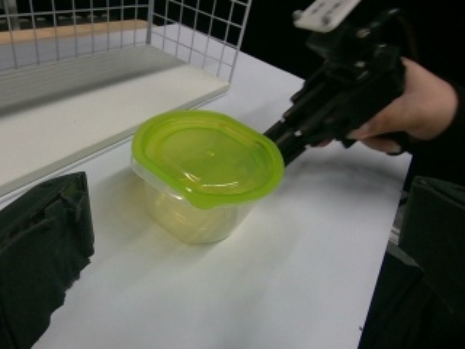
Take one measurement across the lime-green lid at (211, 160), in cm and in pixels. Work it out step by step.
Physical span: about 10.3 cm
Opposite edges: (143, 122), (269, 193)
Apparent span = sqrt((269 - 143)^2 + (193 - 122)^2) = 145 px
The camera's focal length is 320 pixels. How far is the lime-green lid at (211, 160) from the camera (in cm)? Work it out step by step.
Distance = focal length * physical span / apparent span = 320 * 10.3 / 145 = 22.7 cm
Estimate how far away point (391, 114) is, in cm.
25.9
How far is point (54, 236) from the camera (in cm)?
6.8
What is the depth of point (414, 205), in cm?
8.3
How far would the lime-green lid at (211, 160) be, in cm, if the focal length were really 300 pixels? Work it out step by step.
Distance = focal length * physical span / apparent span = 300 * 10.3 / 145 = 21.3 cm
